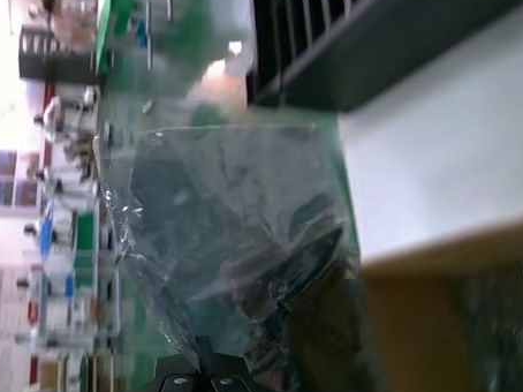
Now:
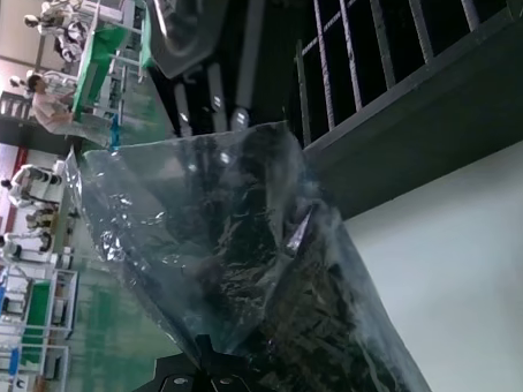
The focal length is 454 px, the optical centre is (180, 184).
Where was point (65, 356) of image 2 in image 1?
[116, 278]
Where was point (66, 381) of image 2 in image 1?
[119, 300]
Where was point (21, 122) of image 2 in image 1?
[44, 58]
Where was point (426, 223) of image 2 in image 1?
out of view
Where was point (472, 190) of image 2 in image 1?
out of view
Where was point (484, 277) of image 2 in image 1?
out of view
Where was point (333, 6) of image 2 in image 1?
out of view
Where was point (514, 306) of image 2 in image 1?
out of view
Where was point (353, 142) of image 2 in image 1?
out of view
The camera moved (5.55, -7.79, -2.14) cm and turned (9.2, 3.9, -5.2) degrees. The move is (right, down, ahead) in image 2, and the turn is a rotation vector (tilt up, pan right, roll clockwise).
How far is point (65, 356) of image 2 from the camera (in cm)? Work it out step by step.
In image 1: (116, 278)
Lens distortion: small
Corrected for the turn = (116, 278) rotated by (-9.2, -3.9, 5.2) degrees = (68, 351)
Parallax in y = 351 - 356 = -5 px, too small to triangulate
Depth ≈ 605.8 cm
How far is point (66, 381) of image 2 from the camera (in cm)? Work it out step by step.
In image 1: (119, 300)
Lens distortion: small
Corrected for the turn = (119, 300) rotated by (-9.2, -3.9, 5.2) degrees = (68, 376)
Parallax in y = 376 - 381 = -5 px, too small to triangulate
Depth ≈ 586.7 cm
